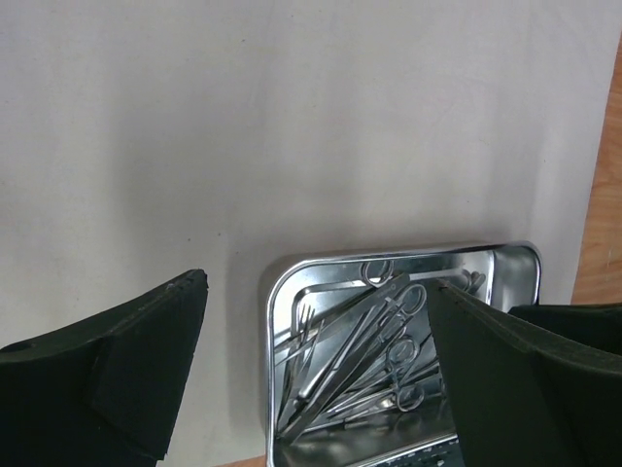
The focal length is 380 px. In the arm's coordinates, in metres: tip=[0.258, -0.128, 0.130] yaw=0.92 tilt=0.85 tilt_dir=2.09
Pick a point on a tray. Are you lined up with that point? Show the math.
Tray: at (323, 282)
Spot straight below the gripper: (248, 245)
Gap right in the picture ≈ 0.057 m
Gap up in the picture ≈ -0.030 m
Picture right, in the arm's axes = (cos(yaw), sin(yaw)) = (cos(0.92), sin(0.92)) = (0.606, 0.796)
Picture up, in the arm's axes = (-sin(yaw), cos(yaw)) = (-0.796, 0.606)
Move = gap right × picture right + gap up × picture up = 0.057 × (0.606, 0.796) + (-0.030) × (-0.796, 0.606) = (0.058, 0.027) m
Goal = tip + move = (0.258, -0.128) + (0.058, 0.027) = (0.316, -0.101) m
Length of the move = √(0.058² + 0.027²) = 0.064 m
Lined up (within 0.02 m)? 0.064 ≥ 0.02, so no
